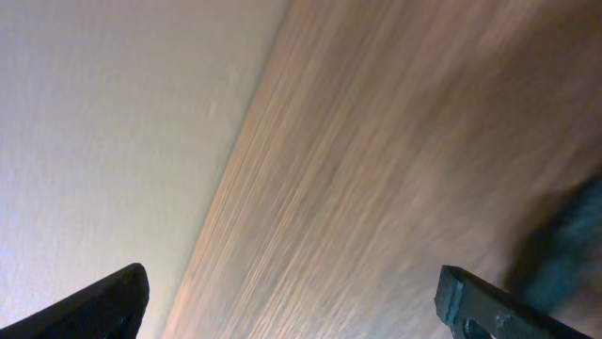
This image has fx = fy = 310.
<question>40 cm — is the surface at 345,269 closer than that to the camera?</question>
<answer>Yes.</answer>
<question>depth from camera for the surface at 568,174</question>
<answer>Approximately 10.0 cm.</answer>
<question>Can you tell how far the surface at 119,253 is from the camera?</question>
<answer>Approximately 28.4 cm.</answer>
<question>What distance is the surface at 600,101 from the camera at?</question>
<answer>Approximately 9.8 cm.</answer>
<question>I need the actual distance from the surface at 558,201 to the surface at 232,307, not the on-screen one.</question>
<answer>Approximately 21.6 cm.</answer>
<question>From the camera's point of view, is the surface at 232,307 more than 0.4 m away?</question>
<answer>No.</answer>
